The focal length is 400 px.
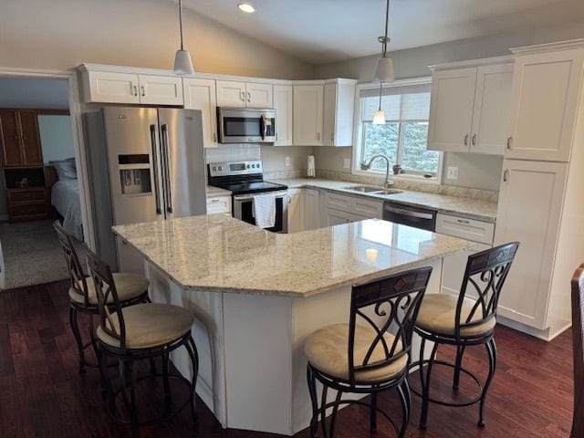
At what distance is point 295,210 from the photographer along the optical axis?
498cm

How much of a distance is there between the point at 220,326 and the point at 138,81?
292 cm

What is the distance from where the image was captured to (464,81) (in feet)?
11.4

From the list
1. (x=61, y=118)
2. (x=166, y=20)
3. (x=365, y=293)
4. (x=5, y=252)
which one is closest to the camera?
(x=365, y=293)

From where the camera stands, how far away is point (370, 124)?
4.98 m

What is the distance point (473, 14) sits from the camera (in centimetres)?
330

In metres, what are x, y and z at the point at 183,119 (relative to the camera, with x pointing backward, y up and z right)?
(-3.97, 0.99, -1.07)

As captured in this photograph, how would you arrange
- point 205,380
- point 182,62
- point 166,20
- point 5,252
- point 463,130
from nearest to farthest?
point 205,380, point 182,62, point 463,130, point 166,20, point 5,252

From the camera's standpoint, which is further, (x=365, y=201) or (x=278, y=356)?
(x=365, y=201)

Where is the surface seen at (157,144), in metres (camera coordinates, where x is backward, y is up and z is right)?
(-3.85, 0.71, -1.29)

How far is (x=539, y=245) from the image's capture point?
2.94 m

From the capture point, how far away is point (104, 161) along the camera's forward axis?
3.87 metres

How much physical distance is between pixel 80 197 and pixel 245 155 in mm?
1970

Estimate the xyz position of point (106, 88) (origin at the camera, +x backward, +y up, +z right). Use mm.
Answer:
(-3793, 1230, -1757)

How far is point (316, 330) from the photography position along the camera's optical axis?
1.99 metres

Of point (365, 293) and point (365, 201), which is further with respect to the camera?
point (365, 201)

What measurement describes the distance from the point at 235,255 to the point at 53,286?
2946 mm

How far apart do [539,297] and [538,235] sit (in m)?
0.46

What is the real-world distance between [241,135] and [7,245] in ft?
11.9

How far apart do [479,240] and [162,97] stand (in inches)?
129

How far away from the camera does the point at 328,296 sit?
6.66 feet

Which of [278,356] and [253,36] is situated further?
[253,36]

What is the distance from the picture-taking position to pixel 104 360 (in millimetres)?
2109
